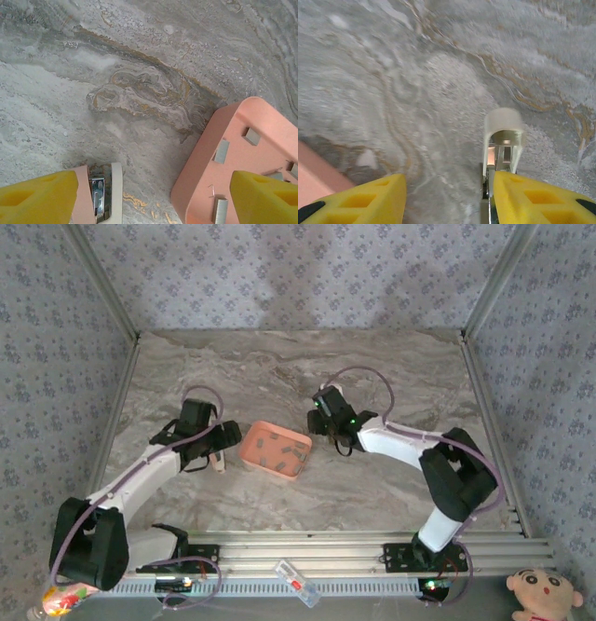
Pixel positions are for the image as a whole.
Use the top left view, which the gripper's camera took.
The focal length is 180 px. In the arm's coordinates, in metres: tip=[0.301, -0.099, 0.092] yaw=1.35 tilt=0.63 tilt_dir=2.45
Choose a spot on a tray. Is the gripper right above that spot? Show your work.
Tray: at (200, 177)
Where the gripper would land: (126, 159)
Error right in the image ≈ 0.049 m
Error up in the image ≈ -0.009 m
Image right, in the arm's axes = (cos(yaw), sin(yaw)) = (cos(1.35), sin(1.35)) = (0.219, 0.976)
Image up, in the arm's axes = (-sin(yaw), cos(yaw)) = (-0.976, 0.219)
Move = error right × image right + error up × image up = 0.049 × (0.219, 0.976) + (-0.009) × (-0.976, 0.219) = (0.020, 0.046) m
Target = tip + move = (0.301, -0.099) + (0.020, 0.046) = (0.321, -0.053) m
Length of the move = √(0.020² + 0.046²) = 0.050 m
Lined up (within 0.02 m)? 0.050 ≥ 0.02, so no
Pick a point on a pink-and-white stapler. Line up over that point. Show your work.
Pink-and-white stapler: at (100, 196)
Where the gripper would land: (126, 159)
Error right in the image ≈ -0.024 m
Error up in the image ≈ -0.023 m
Image right, in the arm's axes = (cos(yaw), sin(yaw)) = (cos(1.35), sin(1.35)) = (0.219, 0.976)
Image up, in the arm's axes = (-sin(yaw), cos(yaw)) = (-0.976, 0.219)
Move = error right × image right + error up × image up = -0.024 × (0.219, 0.976) + (-0.023) × (-0.976, 0.219) = (0.017, -0.028) m
Target = tip + move = (0.301, -0.099) + (0.017, -0.028) = (0.318, -0.127) m
Length of the move = √(0.017² + (-0.028)²) = 0.033 m
Lined up before moving (within 0.02 m)? 0.033 ≥ 0.02, so no
